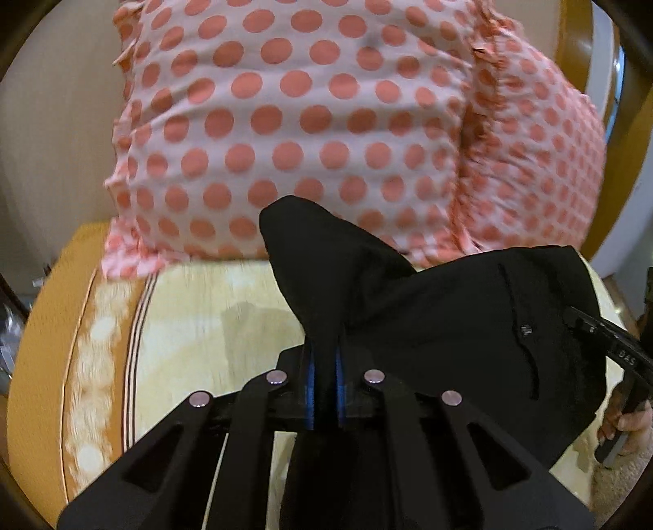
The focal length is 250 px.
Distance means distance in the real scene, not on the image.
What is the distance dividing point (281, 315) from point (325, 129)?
0.178 metres

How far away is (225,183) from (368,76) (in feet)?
0.554

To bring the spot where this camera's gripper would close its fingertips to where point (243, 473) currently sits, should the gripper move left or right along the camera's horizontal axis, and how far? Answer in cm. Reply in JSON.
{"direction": "left", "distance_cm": 1.7}

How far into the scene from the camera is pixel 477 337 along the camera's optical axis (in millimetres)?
139

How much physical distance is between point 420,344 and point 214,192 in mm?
212

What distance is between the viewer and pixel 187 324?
8.22 inches

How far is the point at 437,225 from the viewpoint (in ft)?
0.950

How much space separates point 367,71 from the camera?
0.181 meters

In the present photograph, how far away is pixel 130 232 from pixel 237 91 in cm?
23.7

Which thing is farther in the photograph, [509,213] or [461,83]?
[509,213]

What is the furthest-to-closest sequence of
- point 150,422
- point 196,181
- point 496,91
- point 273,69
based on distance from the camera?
point 496,91
point 196,181
point 273,69
point 150,422

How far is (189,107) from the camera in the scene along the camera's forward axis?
0.168m

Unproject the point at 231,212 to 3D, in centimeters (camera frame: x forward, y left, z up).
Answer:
(22.6, 9.1, 5.2)

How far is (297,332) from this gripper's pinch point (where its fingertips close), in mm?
97

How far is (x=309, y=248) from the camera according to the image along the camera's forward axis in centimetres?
11.7

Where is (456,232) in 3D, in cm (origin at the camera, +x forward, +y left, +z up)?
(30.3, -17.5, 4.5)

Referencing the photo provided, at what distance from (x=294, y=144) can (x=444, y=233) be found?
0.708 feet

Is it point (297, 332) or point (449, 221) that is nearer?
point (297, 332)

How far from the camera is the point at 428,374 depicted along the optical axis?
12.2 centimetres

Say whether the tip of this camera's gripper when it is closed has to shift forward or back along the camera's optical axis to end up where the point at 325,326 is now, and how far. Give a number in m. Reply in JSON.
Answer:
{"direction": "back", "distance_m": 0.037}

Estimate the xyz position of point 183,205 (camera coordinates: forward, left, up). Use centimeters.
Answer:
(21.2, 13.9, 6.0)

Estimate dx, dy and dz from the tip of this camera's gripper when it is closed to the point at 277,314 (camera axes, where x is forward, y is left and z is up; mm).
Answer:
(101, 45, -10)

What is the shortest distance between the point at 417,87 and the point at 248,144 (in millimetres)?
179

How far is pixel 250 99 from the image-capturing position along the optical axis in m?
0.177

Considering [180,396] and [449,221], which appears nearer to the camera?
[180,396]

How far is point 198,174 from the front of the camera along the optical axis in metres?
0.199

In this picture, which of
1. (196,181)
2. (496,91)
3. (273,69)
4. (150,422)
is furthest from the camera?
(496,91)
